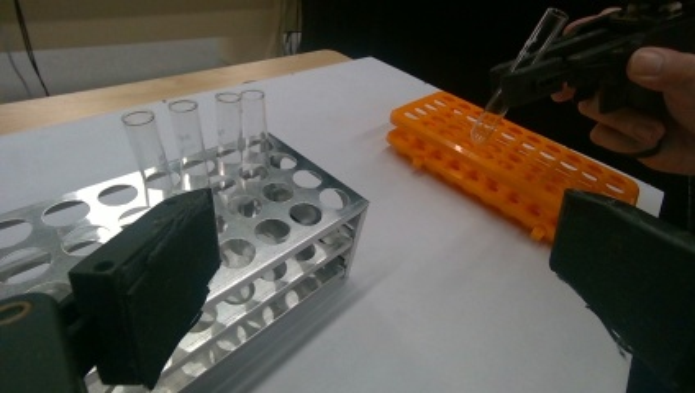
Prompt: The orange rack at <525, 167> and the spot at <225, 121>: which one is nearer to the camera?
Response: The spot at <225, 121>

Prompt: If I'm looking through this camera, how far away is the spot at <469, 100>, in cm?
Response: Around 120.0 centimetres

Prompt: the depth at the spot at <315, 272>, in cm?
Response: Around 23.6 centimetres

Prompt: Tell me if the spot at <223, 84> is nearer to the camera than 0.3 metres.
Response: No

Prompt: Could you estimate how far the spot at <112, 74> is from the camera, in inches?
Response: Around 70.4 inches

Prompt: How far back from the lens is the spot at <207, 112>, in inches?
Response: Around 16.3 inches

